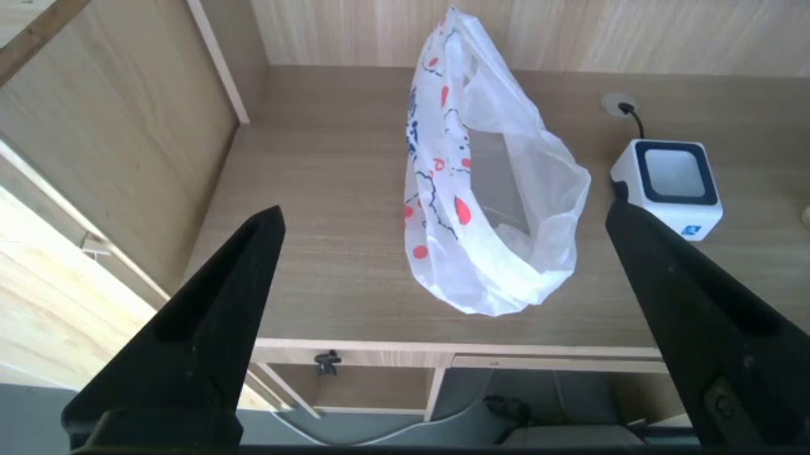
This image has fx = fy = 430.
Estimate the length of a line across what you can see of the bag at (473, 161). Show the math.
True size ≈ 19.8 cm
Edges: (408, 159), (576, 165)
Size in the image = √((576 − 408)² + (165 − 159)²) = 168 px
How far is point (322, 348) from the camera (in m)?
0.466
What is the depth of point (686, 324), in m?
0.091
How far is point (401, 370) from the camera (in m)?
1.035
